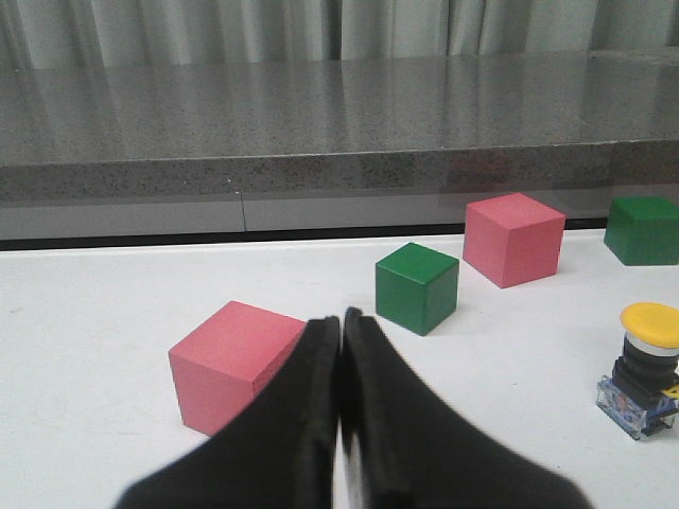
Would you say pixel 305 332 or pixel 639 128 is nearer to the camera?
pixel 305 332

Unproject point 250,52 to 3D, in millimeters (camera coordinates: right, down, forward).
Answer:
(-184, -367, 1074)

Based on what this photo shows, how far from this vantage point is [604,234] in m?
0.544

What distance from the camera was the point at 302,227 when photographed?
22.35 inches

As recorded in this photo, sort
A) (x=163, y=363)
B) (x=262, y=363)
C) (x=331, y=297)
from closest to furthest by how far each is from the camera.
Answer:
(x=262, y=363) → (x=163, y=363) → (x=331, y=297)

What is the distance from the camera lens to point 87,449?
0.323m

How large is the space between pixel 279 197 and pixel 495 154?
22.3 centimetres

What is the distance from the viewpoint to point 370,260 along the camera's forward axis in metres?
0.519

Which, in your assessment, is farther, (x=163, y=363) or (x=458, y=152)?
(x=458, y=152)

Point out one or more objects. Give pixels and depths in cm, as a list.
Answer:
- pink cube (239,362): 29.9 cm

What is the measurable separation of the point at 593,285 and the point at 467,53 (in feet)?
2.417

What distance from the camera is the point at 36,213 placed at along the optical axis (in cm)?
54.9

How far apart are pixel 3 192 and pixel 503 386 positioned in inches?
19.90

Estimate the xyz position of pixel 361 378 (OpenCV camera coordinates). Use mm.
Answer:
(4, 26, 91)

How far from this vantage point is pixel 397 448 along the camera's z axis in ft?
0.219

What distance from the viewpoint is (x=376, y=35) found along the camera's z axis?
3.536 ft

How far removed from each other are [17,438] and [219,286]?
19.6cm

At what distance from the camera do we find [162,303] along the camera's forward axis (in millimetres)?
464
